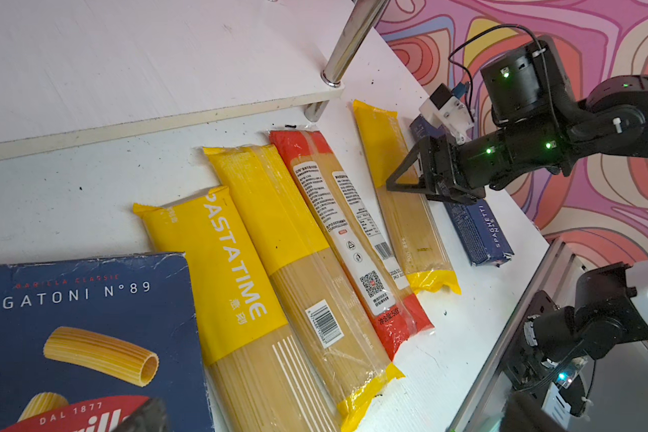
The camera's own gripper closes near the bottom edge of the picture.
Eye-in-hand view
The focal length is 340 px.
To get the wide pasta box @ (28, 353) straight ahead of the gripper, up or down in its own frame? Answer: Down.
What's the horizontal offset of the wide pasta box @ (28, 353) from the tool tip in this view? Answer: Left by 0.166 m.
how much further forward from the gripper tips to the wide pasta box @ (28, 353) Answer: ~0.077 m.
